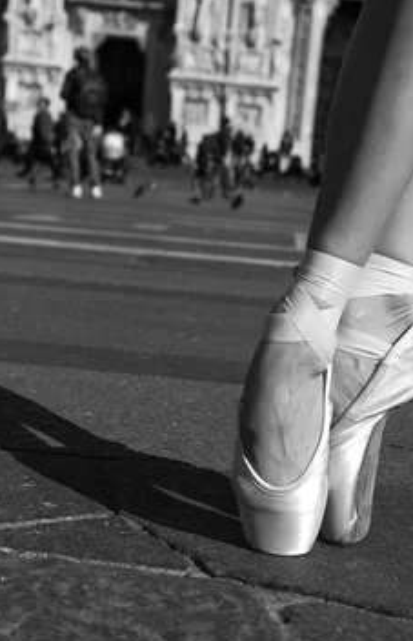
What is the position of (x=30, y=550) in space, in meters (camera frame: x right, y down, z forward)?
(-0.18, 0.23, 1.35)

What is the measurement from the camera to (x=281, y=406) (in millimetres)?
1492

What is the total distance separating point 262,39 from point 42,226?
21.9 metres

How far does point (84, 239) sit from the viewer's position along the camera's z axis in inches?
267

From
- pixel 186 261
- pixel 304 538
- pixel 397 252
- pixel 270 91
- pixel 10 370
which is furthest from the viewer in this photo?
pixel 270 91

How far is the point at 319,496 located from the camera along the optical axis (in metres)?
1.47

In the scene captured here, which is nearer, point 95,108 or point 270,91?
point 95,108

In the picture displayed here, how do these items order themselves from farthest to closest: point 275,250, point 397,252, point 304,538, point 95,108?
1. point 95,108
2. point 275,250
3. point 397,252
4. point 304,538

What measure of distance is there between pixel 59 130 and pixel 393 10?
15.5 metres

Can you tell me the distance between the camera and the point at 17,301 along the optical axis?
3.70 meters

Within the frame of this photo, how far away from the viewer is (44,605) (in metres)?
1.18

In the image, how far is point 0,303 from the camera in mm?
3625

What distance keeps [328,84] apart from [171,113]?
358 centimetres

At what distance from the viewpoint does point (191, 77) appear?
2901 centimetres

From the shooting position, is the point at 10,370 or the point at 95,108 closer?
the point at 10,370

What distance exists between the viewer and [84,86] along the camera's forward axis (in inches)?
573

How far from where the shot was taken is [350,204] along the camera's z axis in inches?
60.9

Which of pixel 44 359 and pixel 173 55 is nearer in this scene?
pixel 44 359

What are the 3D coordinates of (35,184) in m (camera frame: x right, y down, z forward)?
(-2.08, -1.65, 16.42)

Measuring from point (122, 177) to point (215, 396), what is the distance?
1867 cm

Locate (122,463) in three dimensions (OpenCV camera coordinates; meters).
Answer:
(-0.11, 0.19, 1.81)

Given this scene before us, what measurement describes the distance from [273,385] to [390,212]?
253 millimetres

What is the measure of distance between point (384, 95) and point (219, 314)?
2278mm
